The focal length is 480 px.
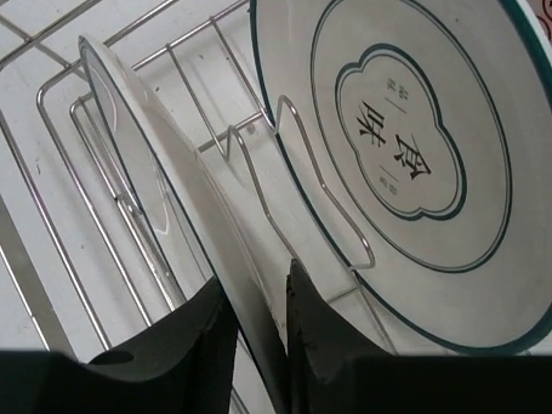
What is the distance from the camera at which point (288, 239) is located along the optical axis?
0.937ft

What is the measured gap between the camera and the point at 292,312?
103 mm

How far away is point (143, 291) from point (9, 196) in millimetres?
114

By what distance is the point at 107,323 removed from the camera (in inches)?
12.04

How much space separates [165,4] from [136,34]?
27 millimetres

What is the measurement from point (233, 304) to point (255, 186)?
0.597 feet

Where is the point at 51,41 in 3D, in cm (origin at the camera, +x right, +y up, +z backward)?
(-14.9, 10.9, -31.7)

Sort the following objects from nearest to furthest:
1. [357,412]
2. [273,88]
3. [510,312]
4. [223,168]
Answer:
1. [357,412]
2. [510,312]
3. [273,88]
4. [223,168]

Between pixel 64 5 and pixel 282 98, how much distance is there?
0.600ft

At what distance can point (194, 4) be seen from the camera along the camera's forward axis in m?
0.301

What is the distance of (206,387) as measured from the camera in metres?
0.079

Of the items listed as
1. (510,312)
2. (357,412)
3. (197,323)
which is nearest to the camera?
(357,412)

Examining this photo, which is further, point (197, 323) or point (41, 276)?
point (41, 276)

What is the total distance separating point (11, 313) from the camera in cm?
31.7

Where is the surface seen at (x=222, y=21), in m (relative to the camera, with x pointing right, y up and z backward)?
(-0.033, 0.115, -0.298)

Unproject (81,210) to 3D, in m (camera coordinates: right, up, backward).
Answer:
(-0.126, -0.002, -0.310)

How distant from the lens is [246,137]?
292 millimetres

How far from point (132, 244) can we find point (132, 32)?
0.137m

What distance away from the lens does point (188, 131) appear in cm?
29.9

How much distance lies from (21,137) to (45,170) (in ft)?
0.094

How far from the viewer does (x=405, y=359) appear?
1.32 inches

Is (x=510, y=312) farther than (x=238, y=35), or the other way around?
(x=238, y=35)

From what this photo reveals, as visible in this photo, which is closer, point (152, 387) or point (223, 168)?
point (152, 387)
